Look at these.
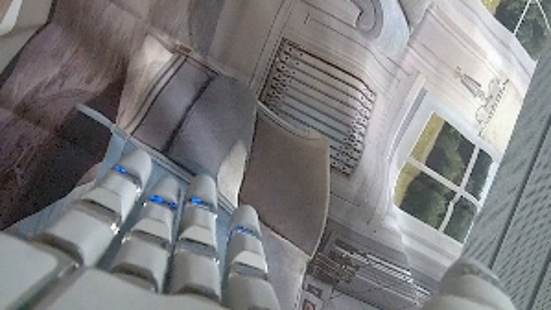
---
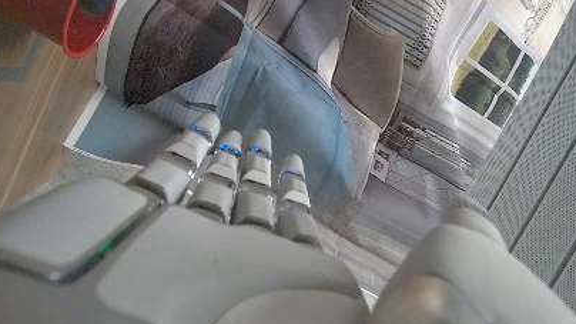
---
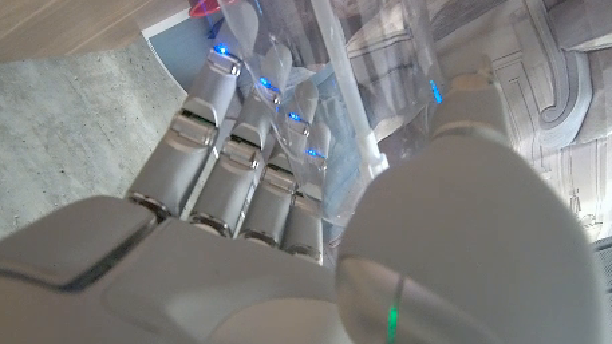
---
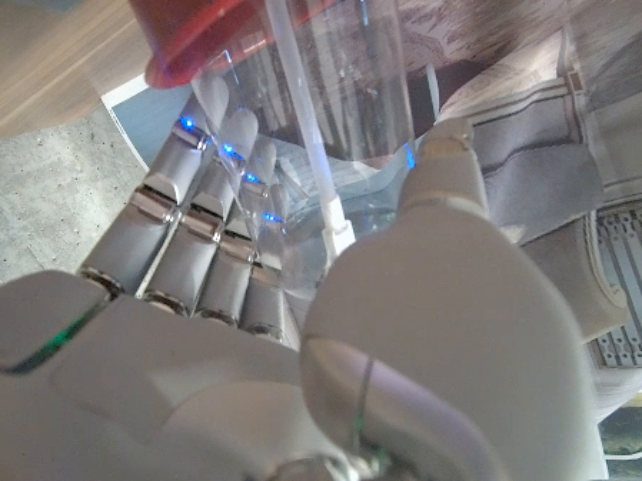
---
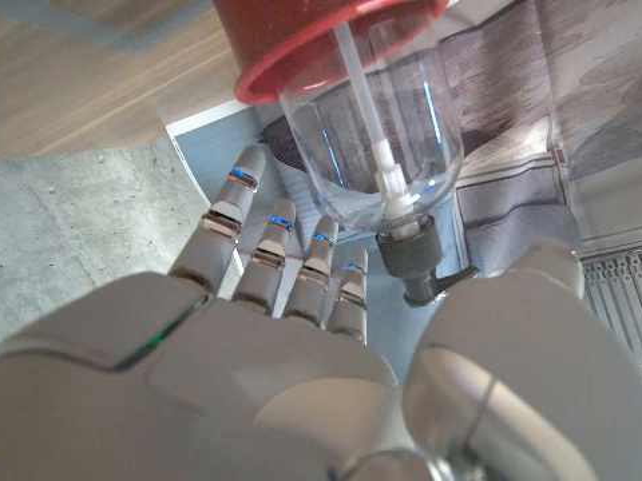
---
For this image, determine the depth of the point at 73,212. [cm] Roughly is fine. Approximately 39 cm.
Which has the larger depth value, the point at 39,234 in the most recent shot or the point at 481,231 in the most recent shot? The more distant is the point at 481,231 in the most recent shot.
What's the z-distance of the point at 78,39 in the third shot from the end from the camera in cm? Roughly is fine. Estimated at 46 cm.
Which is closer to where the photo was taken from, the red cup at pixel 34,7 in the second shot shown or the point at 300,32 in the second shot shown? I'd say the red cup at pixel 34,7 in the second shot shown.
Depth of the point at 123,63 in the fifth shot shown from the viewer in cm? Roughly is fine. Roughly 24 cm.
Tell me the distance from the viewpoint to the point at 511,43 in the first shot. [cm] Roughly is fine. Approximately 79 cm.
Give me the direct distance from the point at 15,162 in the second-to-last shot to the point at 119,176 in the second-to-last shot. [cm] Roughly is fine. They're about 17 cm apart.
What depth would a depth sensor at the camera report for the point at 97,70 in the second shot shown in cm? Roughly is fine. I'd say 62 cm.
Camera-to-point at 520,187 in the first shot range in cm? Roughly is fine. 155 cm from the camera.
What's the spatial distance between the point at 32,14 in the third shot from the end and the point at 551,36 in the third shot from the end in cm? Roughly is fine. Approximately 79 cm.
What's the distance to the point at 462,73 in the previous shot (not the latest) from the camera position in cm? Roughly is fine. I'd estimate 41 cm.
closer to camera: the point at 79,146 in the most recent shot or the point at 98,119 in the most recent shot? The point at 98,119 in the most recent shot is closer to the camera.
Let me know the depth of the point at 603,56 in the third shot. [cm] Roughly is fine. Around 54 cm.
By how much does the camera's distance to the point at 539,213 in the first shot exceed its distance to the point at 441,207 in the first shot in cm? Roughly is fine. Something like 69 cm.
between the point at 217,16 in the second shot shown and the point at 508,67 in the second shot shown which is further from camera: The point at 508,67 in the second shot shown is more distant.
